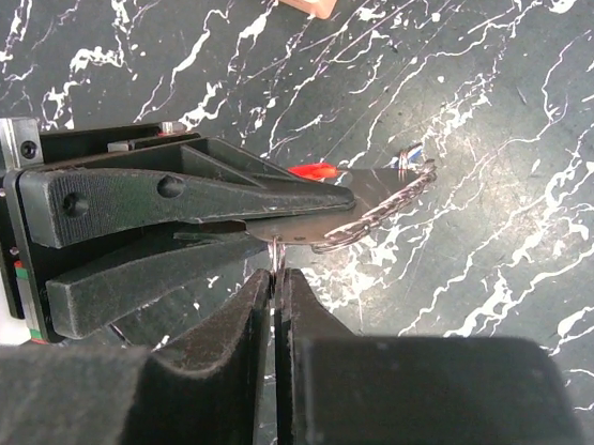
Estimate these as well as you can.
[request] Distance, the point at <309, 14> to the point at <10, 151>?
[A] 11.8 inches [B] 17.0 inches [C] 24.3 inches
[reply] A
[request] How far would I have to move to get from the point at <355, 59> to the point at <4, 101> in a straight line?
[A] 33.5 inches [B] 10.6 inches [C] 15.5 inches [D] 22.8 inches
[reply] C
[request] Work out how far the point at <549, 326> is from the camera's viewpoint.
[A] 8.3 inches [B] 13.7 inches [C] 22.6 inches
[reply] B
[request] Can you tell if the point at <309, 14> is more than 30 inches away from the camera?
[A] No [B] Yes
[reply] A
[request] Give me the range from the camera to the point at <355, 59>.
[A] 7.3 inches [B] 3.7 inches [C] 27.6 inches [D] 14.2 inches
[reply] D
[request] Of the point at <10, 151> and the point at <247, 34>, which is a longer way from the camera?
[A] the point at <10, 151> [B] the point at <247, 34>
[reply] B
